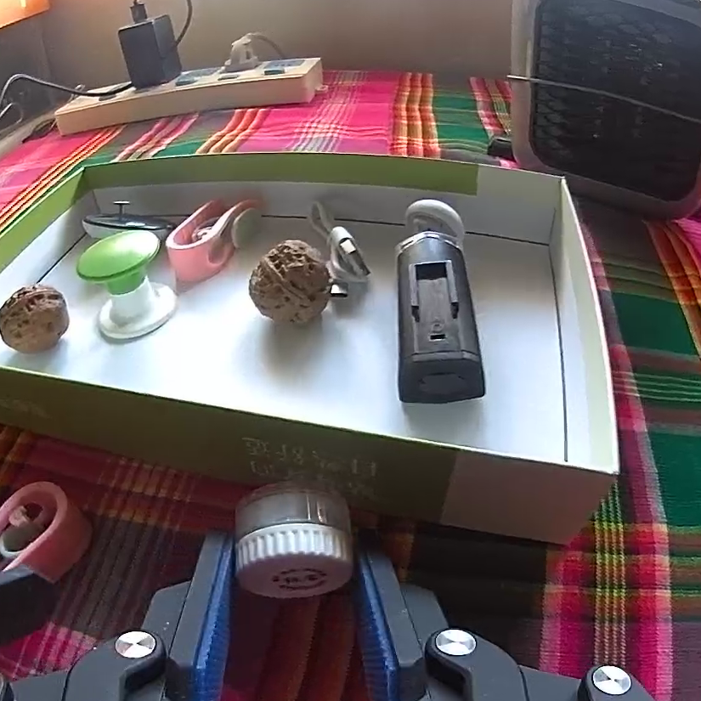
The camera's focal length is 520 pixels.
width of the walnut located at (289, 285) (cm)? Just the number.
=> 2.9
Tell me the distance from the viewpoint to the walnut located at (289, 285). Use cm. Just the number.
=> 16.9
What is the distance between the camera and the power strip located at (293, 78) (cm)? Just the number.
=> 35.7
